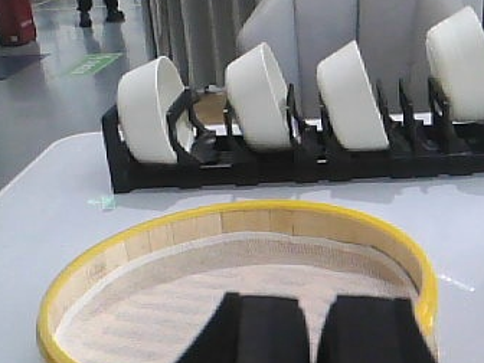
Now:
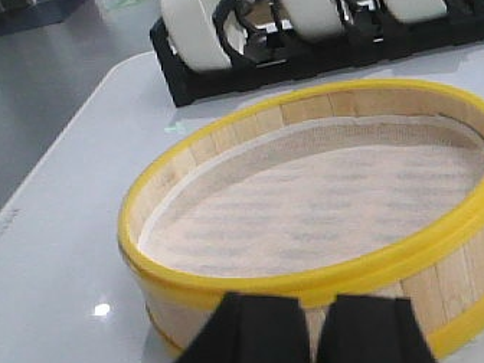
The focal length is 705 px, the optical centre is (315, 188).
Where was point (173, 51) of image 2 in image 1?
[121, 138]
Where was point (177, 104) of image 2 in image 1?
[116, 190]
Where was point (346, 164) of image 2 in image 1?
[276, 281]
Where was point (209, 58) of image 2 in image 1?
[156, 151]
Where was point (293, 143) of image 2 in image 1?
[227, 251]
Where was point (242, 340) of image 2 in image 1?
on the gripper
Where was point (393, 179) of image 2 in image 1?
[320, 303]
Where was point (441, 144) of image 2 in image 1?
[369, 275]
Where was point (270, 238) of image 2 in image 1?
hidden
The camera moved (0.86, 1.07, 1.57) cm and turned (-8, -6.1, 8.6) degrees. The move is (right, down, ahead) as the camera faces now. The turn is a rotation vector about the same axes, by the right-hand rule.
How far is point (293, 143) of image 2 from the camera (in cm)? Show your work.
In image 1: (227, 251)
Lens distortion: small
With the camera's turn undone = (227, 251) rotated by (8, 6.1, -8.6) degrees = (305, 159)
Parallax in y = 159 - 143 = 16 px
Pixels from centre = 159 - 188 = -29 px
Depth = (focal length · move down - pixels from centre · move ahead) / parallax = (705 · 1.07 - (-29) · 1.57) / 16 = (754.35 - (-45.53)) / 16 = 799.88 / 16 = 50.0 cm
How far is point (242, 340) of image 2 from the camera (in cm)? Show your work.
In image 1: it moves with the camera, so can't triangulate
Depth ≈ 9.9 cm
